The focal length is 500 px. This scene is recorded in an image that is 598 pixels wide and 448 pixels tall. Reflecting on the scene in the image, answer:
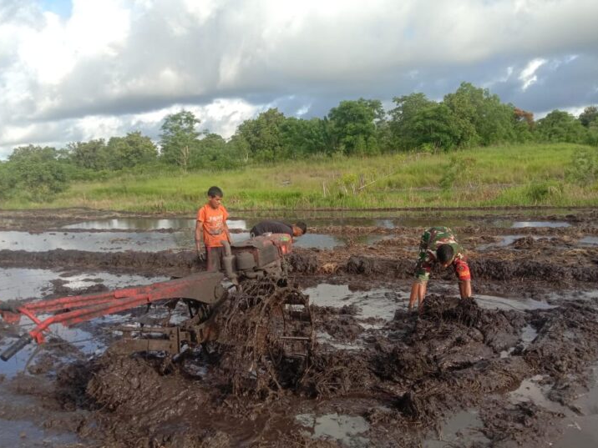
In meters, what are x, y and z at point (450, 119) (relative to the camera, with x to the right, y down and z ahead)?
(10.28, -7.08, 33.74)

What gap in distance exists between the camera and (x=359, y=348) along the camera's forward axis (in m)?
5.73

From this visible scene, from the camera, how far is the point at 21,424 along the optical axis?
14.8ft

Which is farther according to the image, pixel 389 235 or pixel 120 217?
pixel 120 217

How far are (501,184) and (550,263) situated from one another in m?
15.3

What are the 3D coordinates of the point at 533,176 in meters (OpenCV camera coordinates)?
(11.27, -2.29, 23.89)

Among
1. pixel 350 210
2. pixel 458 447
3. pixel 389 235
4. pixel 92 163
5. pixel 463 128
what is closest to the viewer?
pixel 458 447

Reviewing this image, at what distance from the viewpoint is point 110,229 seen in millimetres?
18673

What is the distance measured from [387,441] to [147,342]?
2.32 meters

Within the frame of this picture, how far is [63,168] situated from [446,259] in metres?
30.2

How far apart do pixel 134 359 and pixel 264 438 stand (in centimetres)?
155

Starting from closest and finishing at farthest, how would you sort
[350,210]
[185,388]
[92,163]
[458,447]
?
1. [458,447]
2. [185,388]
3. [350,210]
4. [92,163]

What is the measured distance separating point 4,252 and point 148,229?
534 cm

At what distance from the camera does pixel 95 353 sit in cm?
611

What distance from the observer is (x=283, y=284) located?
200 inches

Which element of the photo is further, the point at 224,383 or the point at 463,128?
the point at 463,128

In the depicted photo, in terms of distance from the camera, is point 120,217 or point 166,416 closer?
point 166,416

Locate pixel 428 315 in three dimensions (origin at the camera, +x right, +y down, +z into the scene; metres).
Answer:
(1.63, 1.15, 6.25)

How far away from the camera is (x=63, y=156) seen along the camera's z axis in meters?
59.5

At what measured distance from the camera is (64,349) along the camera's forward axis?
20.5 ft

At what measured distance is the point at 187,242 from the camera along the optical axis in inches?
572

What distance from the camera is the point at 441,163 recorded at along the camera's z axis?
26543 millimetres

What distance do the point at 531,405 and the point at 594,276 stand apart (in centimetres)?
478
